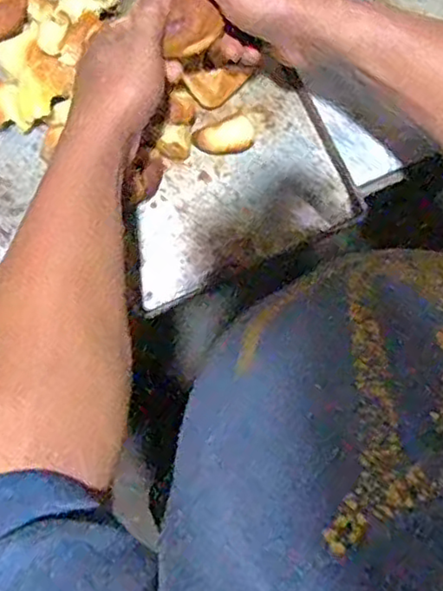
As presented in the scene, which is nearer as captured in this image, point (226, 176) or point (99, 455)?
point (99, 455)

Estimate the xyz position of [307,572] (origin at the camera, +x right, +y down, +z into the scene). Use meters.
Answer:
(0.025, 0.080, 0.209)

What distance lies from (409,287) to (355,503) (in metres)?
0.168

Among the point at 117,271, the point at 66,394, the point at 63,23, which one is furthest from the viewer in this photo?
the point at 63,23

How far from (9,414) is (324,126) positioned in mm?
384

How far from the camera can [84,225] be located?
365mm

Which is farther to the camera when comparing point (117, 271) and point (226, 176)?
point (226, 176)

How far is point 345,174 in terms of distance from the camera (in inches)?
22.14

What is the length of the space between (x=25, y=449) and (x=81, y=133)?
0.192 m

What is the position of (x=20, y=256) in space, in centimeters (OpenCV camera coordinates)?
(-11.0, -2.2, 34.4)

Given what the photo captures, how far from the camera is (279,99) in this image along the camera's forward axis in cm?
56.3

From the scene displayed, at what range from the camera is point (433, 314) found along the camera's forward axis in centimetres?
33.0

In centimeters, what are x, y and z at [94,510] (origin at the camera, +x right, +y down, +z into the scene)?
(-5.7, 9.2, 30.0)

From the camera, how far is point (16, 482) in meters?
0.290

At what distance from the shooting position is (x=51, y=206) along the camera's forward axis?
36.2cm

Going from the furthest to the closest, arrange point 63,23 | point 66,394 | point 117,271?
point 63,23
point 117,271
point 66,394

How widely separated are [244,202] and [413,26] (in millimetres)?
212

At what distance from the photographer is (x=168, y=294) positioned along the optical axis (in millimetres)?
549

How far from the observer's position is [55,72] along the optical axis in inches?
20.08

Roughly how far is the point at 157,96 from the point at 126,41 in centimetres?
4.4

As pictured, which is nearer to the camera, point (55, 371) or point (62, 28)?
point (55, 371)

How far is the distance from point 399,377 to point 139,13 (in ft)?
0.956

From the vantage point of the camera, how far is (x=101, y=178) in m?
0.383
